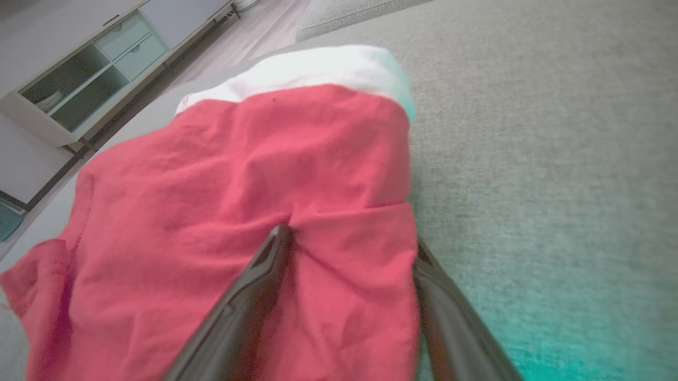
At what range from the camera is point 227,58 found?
1.881 meters

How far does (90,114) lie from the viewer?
159.7cm

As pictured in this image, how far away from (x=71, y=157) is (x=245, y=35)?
1.558m

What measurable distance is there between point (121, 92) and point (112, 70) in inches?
5.89

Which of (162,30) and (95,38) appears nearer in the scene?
(95,38)

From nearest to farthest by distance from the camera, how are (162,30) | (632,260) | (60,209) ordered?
(632,260) → (60,209) → (162,30)

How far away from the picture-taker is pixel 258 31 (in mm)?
2011

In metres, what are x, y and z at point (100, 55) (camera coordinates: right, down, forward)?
(-1.545, -1.009, 1.606)

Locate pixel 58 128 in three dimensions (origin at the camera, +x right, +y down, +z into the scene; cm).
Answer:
(-171.7, -50.5, 150.5)

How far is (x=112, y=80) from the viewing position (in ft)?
5.494

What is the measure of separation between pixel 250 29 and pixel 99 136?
4.651 feet

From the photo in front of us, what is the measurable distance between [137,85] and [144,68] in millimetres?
146

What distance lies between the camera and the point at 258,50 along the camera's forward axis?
1.698 meters

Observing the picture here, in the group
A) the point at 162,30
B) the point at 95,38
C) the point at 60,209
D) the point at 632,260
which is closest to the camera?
the point at 632,260

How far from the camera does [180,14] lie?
78.93 inches

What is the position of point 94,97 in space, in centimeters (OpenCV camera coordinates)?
(-157.2, -73.2, 160.5)

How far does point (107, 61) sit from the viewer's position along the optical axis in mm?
1640

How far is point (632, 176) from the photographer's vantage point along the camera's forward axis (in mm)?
73

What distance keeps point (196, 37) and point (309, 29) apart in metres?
2.310

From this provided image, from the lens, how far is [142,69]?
1795 millimetres

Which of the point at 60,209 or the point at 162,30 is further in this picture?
the point at 162,30

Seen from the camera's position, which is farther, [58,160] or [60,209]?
[58,160]

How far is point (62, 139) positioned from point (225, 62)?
1171 millimetres
